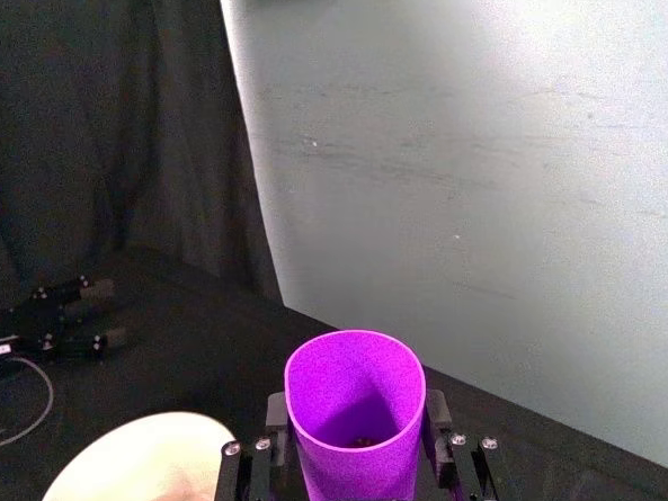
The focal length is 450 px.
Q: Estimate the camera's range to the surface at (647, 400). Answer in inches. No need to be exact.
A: 26 inches.
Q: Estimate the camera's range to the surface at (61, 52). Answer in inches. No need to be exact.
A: 30 inches.
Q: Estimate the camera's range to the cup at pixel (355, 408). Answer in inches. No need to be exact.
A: 7 inches.
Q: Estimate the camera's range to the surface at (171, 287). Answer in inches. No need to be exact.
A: 29 inches.
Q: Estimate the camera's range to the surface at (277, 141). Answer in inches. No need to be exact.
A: 38 inches.
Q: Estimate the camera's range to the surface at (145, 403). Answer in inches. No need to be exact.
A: 20 inches.
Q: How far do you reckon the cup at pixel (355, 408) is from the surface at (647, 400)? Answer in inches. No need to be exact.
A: 27 inches.
